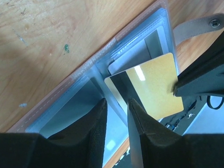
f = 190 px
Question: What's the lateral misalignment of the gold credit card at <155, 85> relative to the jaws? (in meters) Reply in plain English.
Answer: The side-to-side move that centers the gripper on the gold credit card at <155, 85> is 0.033 m to the right.

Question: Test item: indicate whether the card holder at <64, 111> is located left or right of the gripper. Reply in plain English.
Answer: To line up with the card holder at <64, 111>, the gripper must shift left.

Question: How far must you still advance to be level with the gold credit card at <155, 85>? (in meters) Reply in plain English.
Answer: To be level with the gold credit card at <155, 85>, the gripper must still advance 0.014 m.

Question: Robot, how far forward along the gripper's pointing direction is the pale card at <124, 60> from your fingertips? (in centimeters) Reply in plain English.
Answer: Only counting the approach direction, the pale card at <124, 60> is forward of the fingertip plane by 2.3 cm.

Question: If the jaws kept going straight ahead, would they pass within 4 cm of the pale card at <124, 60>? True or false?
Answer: true

